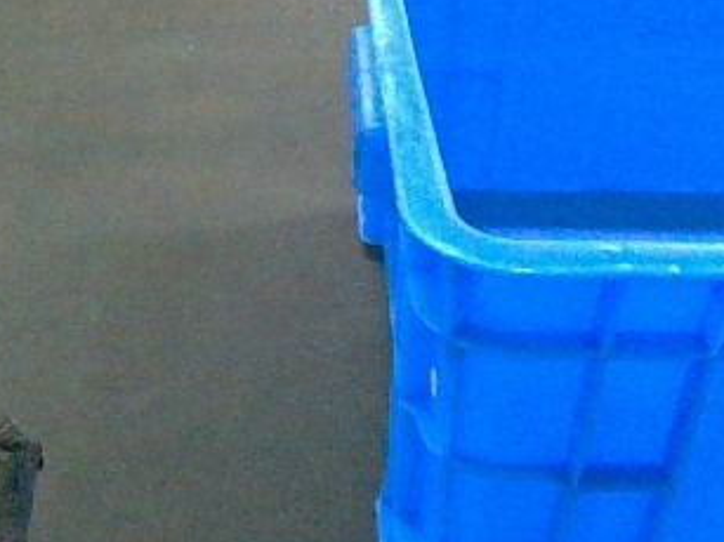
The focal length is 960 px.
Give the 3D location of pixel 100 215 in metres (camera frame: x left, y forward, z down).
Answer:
(0.158, 0.576, -0.034)

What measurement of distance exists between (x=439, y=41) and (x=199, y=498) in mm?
281

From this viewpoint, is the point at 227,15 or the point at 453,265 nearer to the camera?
the point at 453,265

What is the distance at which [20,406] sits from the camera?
42.6 cm

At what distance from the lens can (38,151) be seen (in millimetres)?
648

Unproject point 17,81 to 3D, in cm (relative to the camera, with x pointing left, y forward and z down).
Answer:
(27.7, 75.8, -15.3)

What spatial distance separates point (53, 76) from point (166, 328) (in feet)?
1.244

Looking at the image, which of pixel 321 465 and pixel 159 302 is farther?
pixel 159 302

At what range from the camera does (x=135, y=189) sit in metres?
0.605

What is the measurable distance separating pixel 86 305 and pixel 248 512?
0.168m

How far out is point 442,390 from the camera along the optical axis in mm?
268

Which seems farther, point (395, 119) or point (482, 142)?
point (482, 142)

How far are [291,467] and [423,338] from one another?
14.5 cm

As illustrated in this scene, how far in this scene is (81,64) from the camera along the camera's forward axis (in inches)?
31.14

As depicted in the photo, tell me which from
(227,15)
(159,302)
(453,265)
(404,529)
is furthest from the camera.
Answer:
(227,15)

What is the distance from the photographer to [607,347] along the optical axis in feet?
0.812

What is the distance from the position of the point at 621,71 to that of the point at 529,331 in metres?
0.332

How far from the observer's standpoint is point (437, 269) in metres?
0.247

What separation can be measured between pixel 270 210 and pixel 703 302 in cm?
37.2

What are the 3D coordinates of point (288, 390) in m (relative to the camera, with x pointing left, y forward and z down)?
(0.034, 0.441, 0.055)

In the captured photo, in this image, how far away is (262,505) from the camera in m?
0.382

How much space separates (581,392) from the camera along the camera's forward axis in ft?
0.853

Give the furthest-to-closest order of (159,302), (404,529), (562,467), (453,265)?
(159,302) → (404,529) → (562,467) → (453,265)
